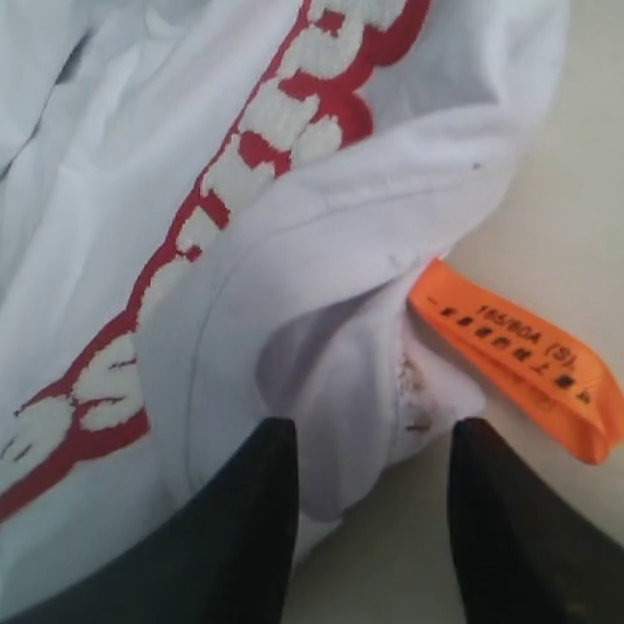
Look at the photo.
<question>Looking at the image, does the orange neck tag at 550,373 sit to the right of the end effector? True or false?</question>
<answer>true</answer>
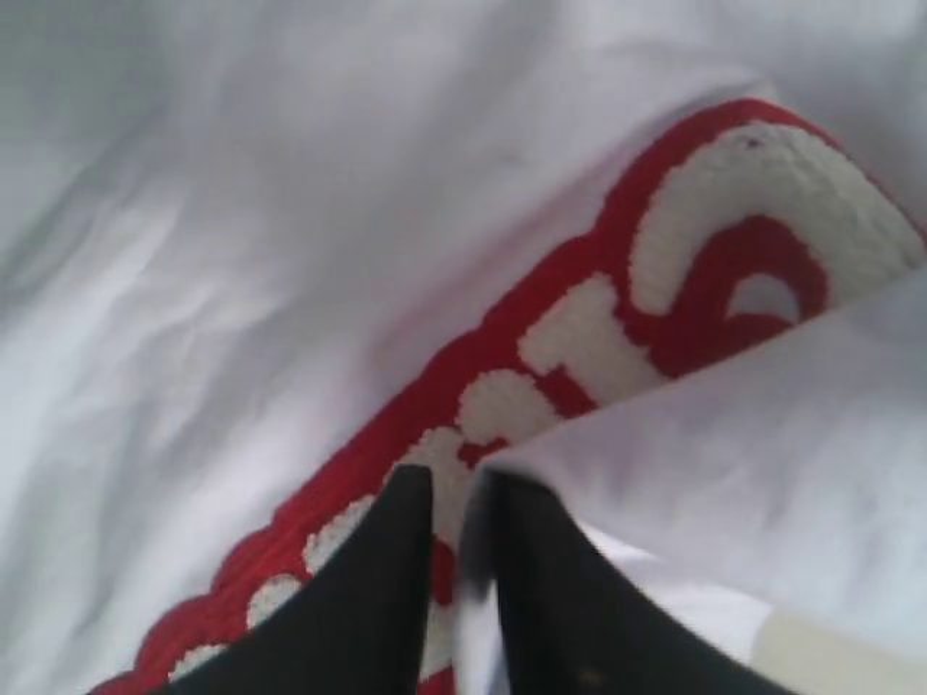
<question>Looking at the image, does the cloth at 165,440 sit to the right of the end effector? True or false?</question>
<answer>false</answer>
